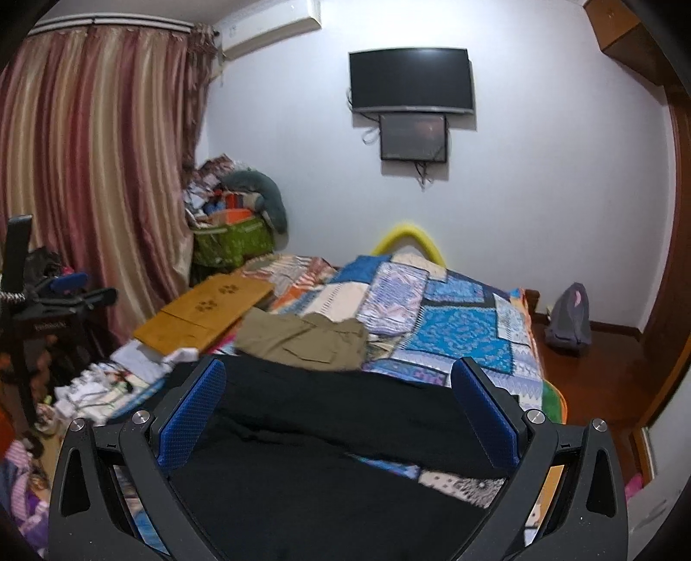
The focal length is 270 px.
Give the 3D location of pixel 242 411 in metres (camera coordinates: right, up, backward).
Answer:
(-0.151, -0.197, -0.373)

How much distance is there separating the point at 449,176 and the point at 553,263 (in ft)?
2.98

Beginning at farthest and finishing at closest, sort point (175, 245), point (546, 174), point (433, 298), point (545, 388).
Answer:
point (175, 245)
point (546, 174)
point (433, 298)
point (545, 388)

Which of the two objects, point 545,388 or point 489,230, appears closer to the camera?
point 545,388

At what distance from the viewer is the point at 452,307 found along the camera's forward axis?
0.73 metres

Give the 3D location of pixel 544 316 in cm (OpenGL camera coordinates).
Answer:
(146.4, -20.7, -145.4)

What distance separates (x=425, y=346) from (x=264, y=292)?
2.161 ft

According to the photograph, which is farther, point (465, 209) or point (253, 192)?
point (253, 192)

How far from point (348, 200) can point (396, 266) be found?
96.1cm

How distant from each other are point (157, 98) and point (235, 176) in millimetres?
957

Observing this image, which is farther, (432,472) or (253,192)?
(253,192)

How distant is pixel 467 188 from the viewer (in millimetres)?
1388

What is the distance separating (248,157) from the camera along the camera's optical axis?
6.080 ft

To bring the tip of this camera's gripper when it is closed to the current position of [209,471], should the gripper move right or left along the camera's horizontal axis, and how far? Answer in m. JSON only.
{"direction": "left", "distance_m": 0.171}

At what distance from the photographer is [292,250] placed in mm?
2046

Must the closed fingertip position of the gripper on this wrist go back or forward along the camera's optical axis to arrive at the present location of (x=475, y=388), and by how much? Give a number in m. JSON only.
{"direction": "back", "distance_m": 0.041}

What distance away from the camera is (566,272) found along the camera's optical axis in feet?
4.24

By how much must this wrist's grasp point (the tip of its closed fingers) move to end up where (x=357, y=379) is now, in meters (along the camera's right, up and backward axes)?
(0.036, -0.133, -0.342)

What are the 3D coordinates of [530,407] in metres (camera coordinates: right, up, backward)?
(0.382, -0.238, -0.386)

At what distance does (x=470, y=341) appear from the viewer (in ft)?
1.81

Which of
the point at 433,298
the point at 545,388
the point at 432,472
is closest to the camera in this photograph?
the point at 432,472

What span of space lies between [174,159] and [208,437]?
2010 millimetres

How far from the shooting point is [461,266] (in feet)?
5.26

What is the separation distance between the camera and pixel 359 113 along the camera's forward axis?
4.699ft

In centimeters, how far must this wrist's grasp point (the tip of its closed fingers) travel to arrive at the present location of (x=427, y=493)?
27.4

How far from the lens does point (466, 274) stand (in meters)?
1.61

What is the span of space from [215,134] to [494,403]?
2531mm
